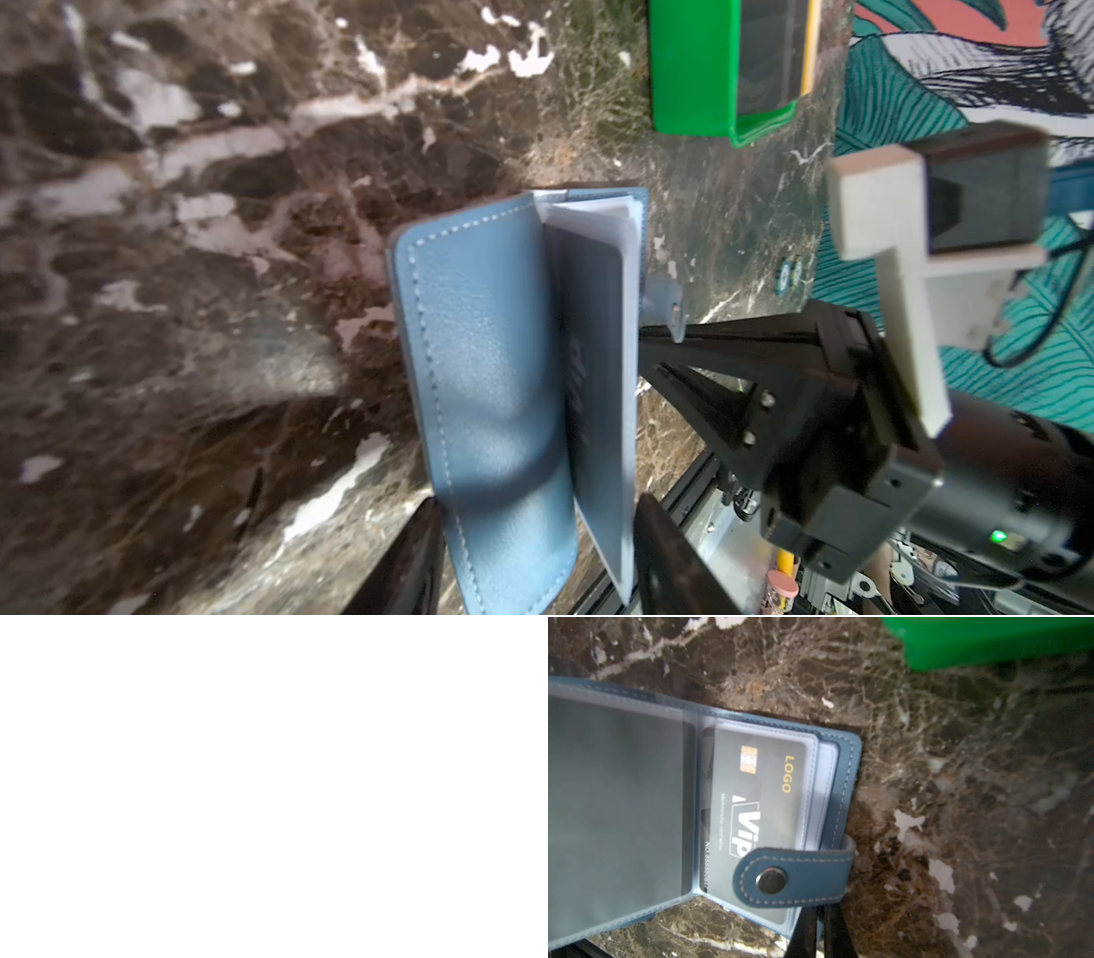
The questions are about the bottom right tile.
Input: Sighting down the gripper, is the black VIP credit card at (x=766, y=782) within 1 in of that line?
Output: nope
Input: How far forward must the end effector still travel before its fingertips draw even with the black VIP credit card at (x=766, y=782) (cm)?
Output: about 2.0 cm
